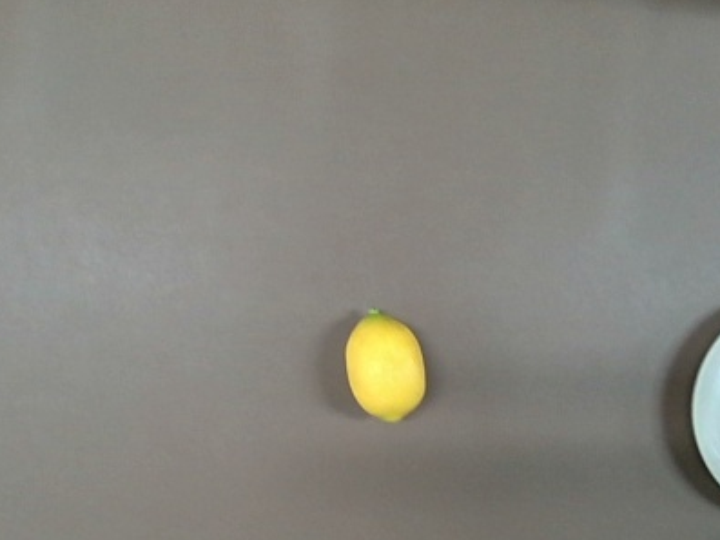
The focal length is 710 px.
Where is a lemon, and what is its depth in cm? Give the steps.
Pixel: (383, 354)
Edges: (386, 316), (386, 421)
Span in the image = 421 - 316 = 105 px
True span ≈ 8.5 cm
Distance from the camera = focal length × true span / span in the image = 710 × 8.5 / 105 = 57.5 cm
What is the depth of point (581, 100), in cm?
60.7
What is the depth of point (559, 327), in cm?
61.4
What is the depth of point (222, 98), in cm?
60.7
